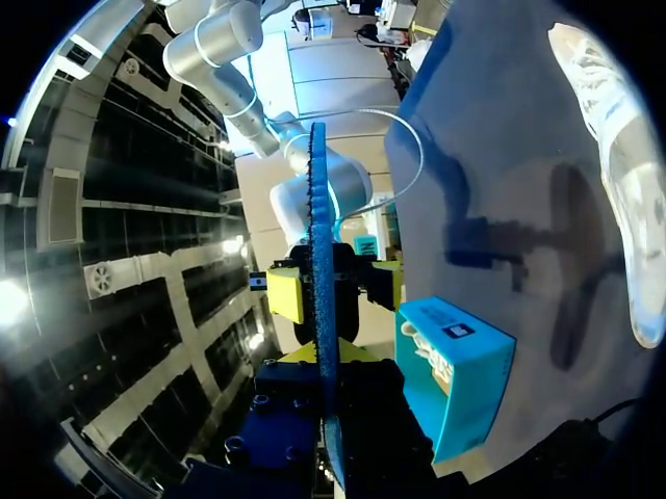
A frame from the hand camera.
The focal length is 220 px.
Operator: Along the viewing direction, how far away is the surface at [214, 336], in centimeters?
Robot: Approximately 515.6 cm.
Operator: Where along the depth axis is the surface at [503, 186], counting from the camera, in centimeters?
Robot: The surface at [503, 186] sits about 27.2 cm away.
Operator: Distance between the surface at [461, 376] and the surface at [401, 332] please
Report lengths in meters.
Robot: It comes to 0.371 m.
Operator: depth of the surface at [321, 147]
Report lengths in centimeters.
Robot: It's 9.2 cm away.
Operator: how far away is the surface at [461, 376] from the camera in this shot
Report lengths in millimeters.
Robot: Roughly 259 mm from the viewpoint.
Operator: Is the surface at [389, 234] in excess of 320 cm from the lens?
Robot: no
